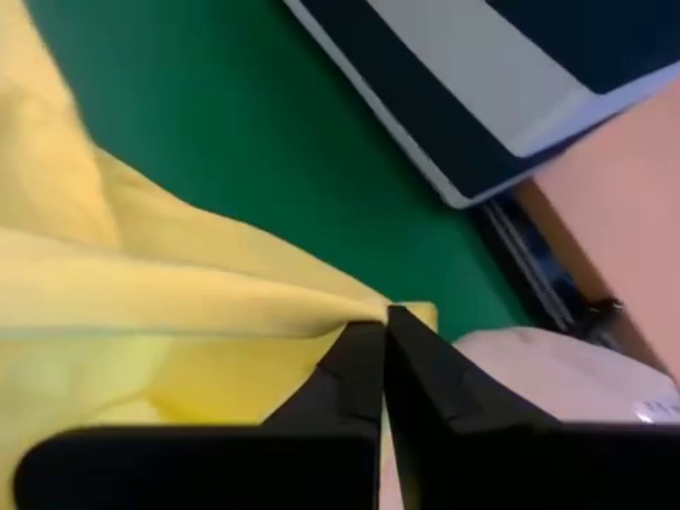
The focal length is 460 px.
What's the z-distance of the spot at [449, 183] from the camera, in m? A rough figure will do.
About 0.36 m

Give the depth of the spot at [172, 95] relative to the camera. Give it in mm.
About 331 mm

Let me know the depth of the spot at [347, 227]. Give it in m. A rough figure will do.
About 0.34 m

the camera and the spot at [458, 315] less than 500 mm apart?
Yes

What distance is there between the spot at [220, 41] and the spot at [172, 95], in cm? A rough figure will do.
About 8 cm

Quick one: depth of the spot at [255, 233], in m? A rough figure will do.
About 0.30 m

